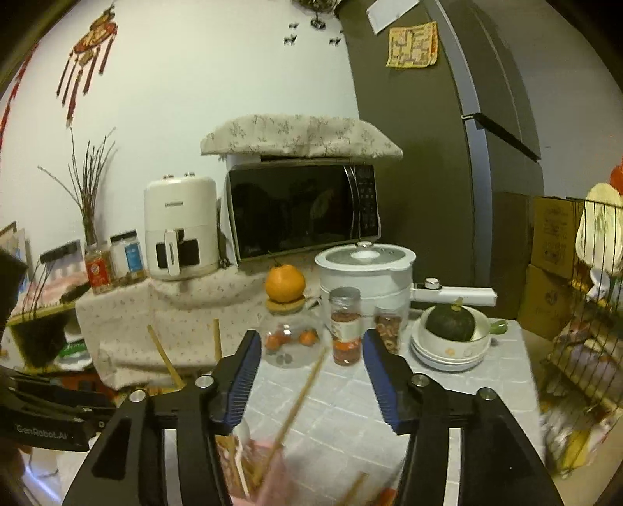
* **the spot at (x=503, y=346) camera range:** 15.3 inches.
* **distance camera to the spot at (x=219, y=229):** 27.1 inches.
* **line length the spot at (x=386, y=387) to the spot at (x=503, y=346):** 20.3 inches.
* **distance camera to the spot at (x=386, y=387):** 3.1 inches.
* **far object the spot at (x=449, y=240) vs the spot at (x=374, y=403):** The spot at (x=449, y=240).
* **depth of the spot at (x=206, y=83):** 26.6 inches.
